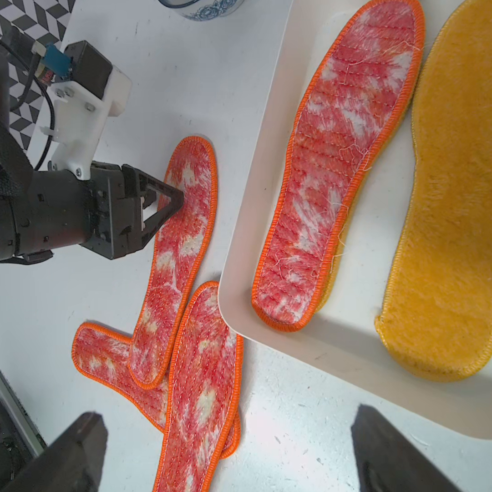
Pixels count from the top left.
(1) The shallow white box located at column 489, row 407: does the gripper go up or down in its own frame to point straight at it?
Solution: Down.
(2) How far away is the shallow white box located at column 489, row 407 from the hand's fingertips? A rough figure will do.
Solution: About 18 cm.
